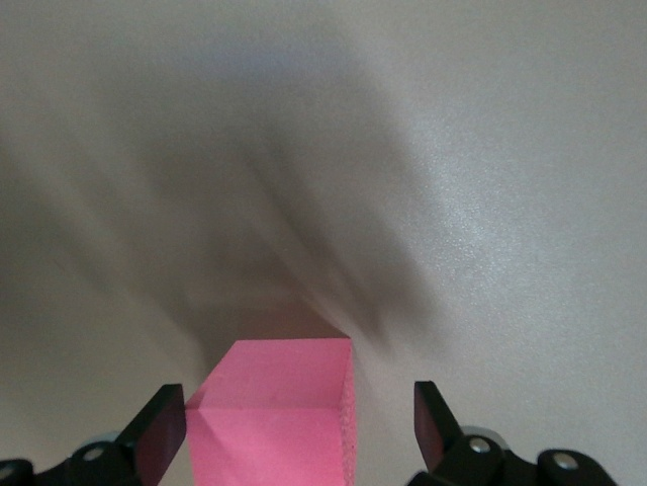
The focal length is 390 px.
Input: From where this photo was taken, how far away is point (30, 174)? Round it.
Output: 19 centimetres
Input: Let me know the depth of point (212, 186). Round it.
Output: 18 centimetres
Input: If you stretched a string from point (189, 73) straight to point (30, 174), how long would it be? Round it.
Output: 10 centimetres
